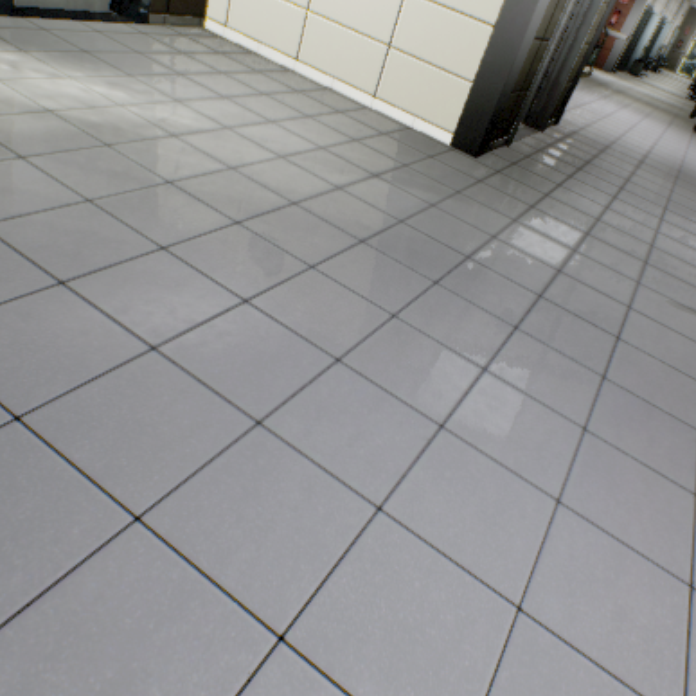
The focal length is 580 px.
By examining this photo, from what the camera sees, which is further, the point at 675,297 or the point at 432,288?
the point at 675,297

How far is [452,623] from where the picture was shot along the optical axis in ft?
5.45

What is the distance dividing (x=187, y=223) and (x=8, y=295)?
95 cm

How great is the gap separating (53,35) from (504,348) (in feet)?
14.6

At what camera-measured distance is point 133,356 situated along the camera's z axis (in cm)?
213

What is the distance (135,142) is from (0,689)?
2975 millimetres

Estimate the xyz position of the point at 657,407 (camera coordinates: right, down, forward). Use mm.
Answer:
(1539, 284, 2775)

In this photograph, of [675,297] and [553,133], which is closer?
[675,297]

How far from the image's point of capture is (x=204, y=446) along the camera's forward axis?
6.25ft

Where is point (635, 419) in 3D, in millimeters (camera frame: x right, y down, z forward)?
(1358, 327, 2644)

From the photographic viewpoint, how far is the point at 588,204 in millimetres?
5157

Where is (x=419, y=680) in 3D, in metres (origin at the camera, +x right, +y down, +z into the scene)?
(0.19, 0.82, 1.53)

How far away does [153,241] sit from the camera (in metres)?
2.72

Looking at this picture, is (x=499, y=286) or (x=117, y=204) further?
(x=499, y=286)

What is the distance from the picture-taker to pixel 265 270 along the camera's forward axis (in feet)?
9.14

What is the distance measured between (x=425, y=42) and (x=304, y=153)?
2.02 metres

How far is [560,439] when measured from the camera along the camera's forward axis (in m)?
2.39

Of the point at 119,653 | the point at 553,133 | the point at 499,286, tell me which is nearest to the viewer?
the point at 119,653

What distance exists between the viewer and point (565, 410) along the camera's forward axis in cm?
255

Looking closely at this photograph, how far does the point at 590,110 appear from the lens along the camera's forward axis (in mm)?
9787

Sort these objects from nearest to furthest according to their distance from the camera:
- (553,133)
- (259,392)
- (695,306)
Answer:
(259,392) < (695,306) < (553,133)

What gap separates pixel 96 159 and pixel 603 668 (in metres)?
3.24

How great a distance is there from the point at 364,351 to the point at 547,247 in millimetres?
2185
